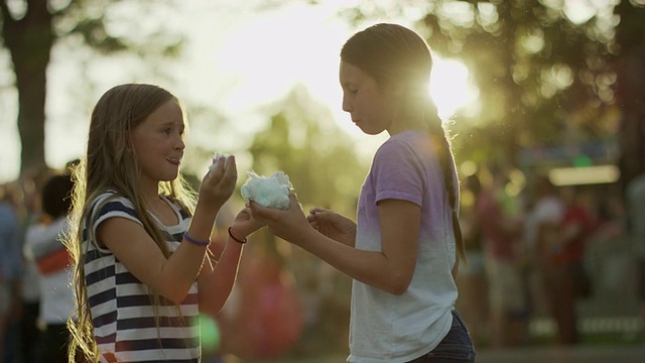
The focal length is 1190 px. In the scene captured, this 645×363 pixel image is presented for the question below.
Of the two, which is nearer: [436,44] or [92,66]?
[436,44]

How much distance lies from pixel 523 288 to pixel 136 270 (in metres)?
9.72

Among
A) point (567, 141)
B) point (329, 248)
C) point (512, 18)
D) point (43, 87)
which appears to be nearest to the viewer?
point (329, 248)

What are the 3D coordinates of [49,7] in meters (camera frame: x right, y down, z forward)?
(-2.81, -1.79, 12.23)

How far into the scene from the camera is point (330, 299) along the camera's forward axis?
566 inches

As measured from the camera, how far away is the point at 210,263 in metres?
4.11

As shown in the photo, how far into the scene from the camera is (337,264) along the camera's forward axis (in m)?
3.50

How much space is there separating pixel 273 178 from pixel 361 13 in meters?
3.88

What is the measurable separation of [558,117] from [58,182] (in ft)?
15.7

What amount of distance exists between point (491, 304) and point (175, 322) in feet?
31.9

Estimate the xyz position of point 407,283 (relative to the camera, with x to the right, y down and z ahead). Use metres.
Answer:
(0.25, 0.30, 3.49)

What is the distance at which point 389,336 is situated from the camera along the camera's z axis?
11.5ft

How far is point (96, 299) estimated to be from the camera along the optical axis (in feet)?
12.2

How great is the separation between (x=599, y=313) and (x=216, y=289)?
13.8 m

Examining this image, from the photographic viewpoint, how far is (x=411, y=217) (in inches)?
137

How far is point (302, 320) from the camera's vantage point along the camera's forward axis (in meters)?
14.0

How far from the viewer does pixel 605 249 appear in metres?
15.3

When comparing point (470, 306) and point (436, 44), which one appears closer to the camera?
point (436, 44)

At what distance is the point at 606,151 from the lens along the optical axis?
32.0 m

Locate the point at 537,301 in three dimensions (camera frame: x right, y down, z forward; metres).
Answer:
(2.47, 1.38, 13.62)

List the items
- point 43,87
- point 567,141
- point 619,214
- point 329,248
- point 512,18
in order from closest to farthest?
point 329,248 → point 512,18 → point 43,87 → point 619,214 → point 567,141

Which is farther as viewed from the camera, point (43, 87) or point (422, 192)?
point (43, 87)

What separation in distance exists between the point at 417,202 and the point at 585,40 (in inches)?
203
